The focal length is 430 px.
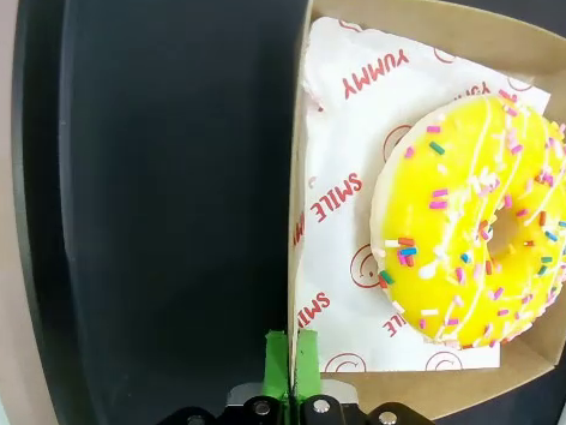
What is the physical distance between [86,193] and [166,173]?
30 millimetres

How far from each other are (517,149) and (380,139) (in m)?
0.04

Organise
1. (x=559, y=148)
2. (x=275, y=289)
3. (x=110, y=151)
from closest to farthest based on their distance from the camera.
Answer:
(x=559, y=148)
(x=110, y=151)
(x=275, y=289)

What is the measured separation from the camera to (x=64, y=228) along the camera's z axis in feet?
0.47

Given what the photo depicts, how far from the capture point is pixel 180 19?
0.14 m

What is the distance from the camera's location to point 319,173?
0.430 ft

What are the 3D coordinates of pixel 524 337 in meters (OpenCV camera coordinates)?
(0.107, 0.056, 0.167)

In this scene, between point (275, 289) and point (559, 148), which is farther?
point (275, 289)

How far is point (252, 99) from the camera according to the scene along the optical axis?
0.15m

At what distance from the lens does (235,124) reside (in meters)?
0.15

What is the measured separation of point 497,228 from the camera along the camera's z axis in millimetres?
132

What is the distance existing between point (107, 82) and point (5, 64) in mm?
41

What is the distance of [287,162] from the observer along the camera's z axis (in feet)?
0.51

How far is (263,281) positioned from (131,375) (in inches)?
2.62

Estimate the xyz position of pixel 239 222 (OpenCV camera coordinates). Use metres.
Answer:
(-0.016, 0.004, 0.156)

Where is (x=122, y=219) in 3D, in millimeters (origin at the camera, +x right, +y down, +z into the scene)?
(-57, 2, 148)

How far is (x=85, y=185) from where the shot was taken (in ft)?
0.47

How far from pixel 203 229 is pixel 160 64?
0.06 metres

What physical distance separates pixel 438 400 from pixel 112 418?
13.4cm

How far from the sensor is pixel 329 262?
0.14m

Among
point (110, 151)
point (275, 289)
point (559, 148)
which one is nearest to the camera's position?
point (559, 148)

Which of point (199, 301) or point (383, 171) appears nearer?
point (383, 171)
